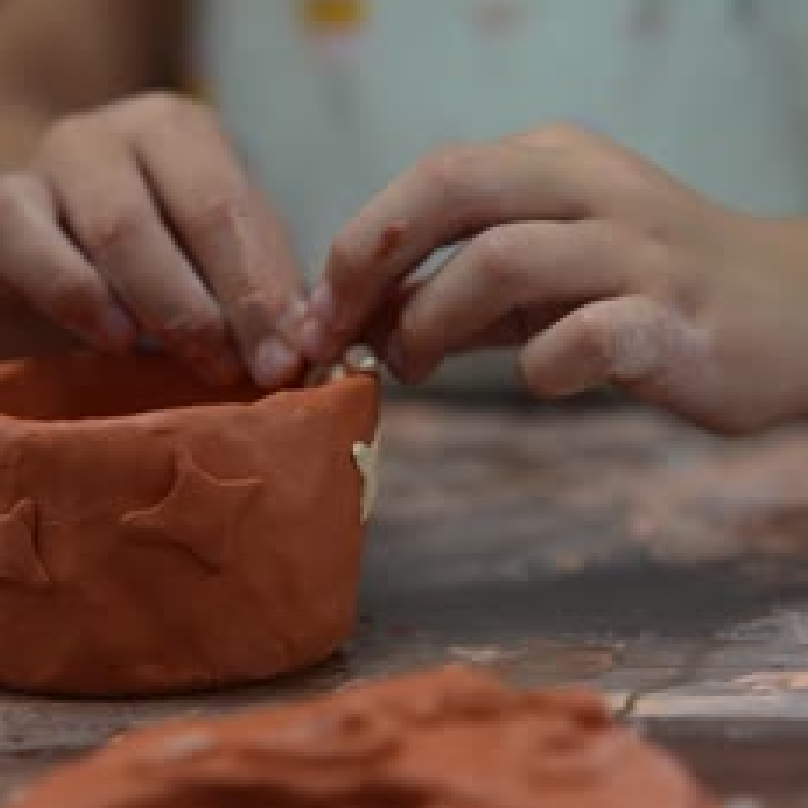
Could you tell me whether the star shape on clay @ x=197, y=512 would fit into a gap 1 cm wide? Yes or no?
No

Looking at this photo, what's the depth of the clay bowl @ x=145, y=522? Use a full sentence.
In camera coordinates, the clay bowl @ x=145, y=522 has a depth of 55.7 cm.

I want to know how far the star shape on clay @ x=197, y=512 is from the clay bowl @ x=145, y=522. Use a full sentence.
The direct distance between the star shape on clay @ x=197, y=512 and the clay bowl @ x=145, y=522 works out to 0.9 cm.

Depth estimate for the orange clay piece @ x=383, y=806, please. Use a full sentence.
In camera coordinates, the orange clay piece @ x=383, y=806 has a depth of 48.5 cm.

